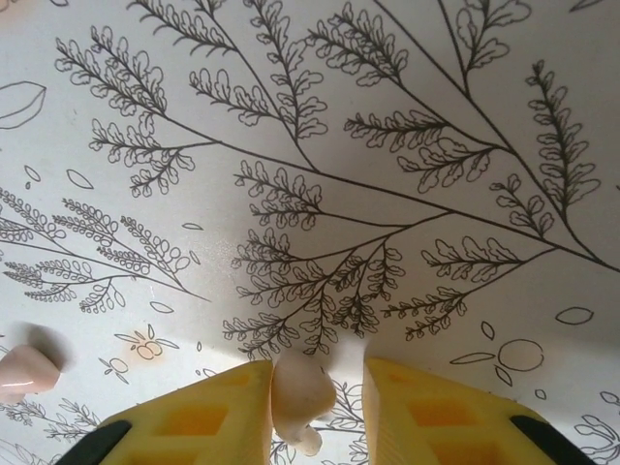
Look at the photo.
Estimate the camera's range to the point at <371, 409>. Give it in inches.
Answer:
The point at <371, 409> sits about 3.2 in away.
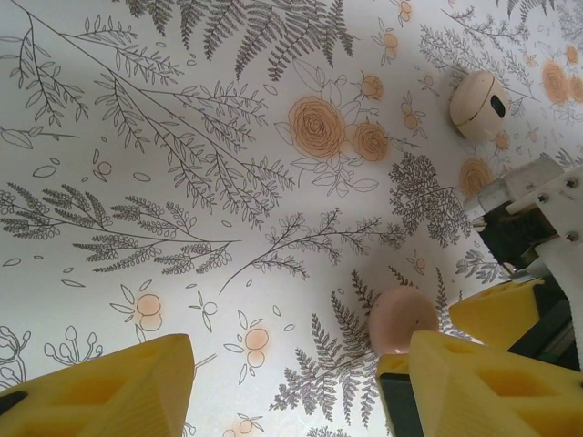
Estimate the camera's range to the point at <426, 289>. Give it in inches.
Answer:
The point at <426, 289> sits about 9.7 in away.
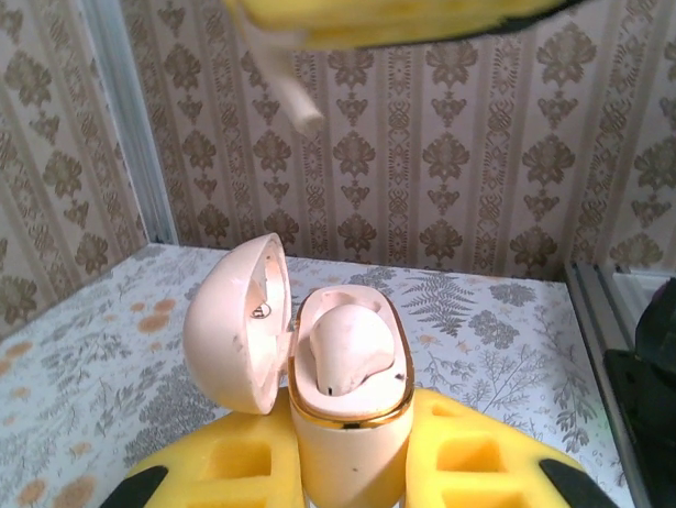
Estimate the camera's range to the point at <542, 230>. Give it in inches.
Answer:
The point at <542, 230> sits about 25.1 in away.
